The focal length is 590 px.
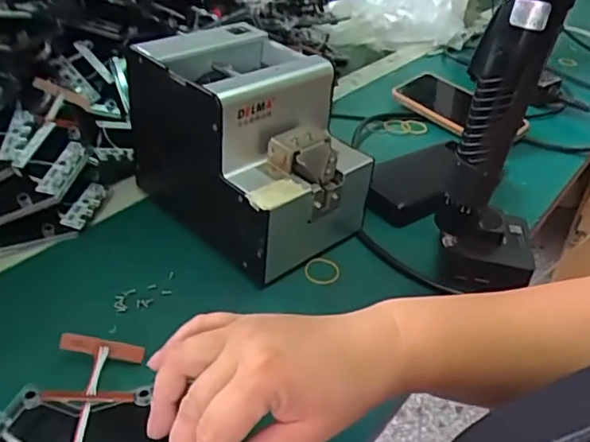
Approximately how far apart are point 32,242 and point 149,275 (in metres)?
0.110

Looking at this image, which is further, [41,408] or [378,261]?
[378,261]

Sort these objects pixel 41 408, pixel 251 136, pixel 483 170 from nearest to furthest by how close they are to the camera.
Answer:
1. pixel 41 408
2. pixel 483 170
3. pixel 251 136

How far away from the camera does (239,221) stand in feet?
1.532

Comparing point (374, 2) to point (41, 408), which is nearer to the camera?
point (41, 408)

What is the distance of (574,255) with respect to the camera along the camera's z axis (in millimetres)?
1441

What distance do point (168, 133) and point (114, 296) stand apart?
148 millimetres

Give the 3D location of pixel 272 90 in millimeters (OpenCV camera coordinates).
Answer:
(-18, -103, 464)

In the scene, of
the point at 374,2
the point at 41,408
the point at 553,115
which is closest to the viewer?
the point at 41,408

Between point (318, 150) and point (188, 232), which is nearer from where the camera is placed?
point (318, 150)

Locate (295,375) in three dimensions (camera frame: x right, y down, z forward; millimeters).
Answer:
(0, 76, 292)

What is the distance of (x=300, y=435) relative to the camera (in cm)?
30.6

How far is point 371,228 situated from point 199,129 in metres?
0.186

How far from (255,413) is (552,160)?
0.550 m

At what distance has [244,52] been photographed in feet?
1.777

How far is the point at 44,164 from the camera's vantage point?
1.725 feet

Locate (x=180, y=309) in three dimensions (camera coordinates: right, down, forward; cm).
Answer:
(-8.9, 6.9, 45.8)

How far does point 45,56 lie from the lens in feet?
2.230

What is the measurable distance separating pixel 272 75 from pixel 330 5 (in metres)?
0.503

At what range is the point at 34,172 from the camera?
20.60 inches

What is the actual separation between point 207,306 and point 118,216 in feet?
0.479

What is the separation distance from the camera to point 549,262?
4.700 feet

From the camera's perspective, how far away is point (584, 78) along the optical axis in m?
0.891
